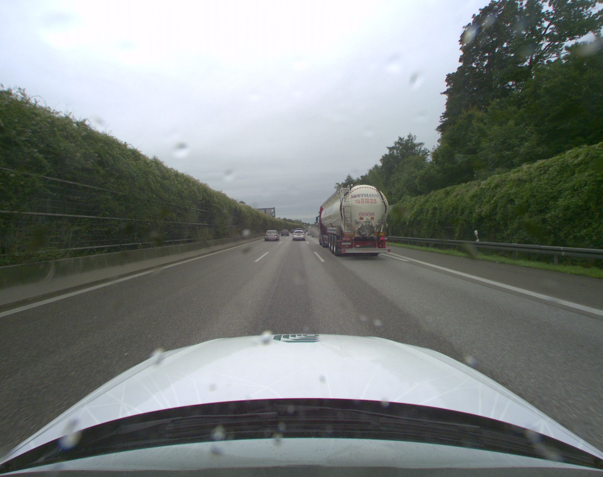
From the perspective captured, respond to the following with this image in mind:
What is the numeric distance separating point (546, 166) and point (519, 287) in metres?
8.87

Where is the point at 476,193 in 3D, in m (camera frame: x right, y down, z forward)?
(10.41, -2.69, 17.01)

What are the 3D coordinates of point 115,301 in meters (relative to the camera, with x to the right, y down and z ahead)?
(-4.06, 1.35, 6.02)

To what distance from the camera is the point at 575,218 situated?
1167cm

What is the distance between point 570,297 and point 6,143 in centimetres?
1312

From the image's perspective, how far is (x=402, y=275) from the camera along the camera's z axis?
9.16 metres

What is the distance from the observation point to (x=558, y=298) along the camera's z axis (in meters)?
6.06

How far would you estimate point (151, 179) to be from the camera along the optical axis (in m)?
12.5

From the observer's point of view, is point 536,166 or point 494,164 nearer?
point 536,166

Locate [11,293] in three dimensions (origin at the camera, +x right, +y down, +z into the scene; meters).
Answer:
(-6.15, 1.15, 5.77)

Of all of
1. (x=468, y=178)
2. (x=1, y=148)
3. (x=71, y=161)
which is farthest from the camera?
(x=468, y=178)

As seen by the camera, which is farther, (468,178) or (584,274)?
(468,178)

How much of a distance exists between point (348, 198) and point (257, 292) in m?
7.71

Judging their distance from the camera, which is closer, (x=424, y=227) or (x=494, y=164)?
(x=494, y=164)

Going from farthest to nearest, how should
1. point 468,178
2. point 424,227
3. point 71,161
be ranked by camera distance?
point 424,227 → point 468,178 → point 71,161

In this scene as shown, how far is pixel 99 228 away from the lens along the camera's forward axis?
955 cm

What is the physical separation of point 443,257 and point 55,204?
16.0 meters

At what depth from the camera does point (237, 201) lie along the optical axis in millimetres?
32831

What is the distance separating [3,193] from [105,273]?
10.8 feet

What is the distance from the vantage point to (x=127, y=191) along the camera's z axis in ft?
34.8

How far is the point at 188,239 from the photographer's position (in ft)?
56.4

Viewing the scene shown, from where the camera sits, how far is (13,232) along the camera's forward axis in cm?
666

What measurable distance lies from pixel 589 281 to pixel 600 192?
4.95 metres
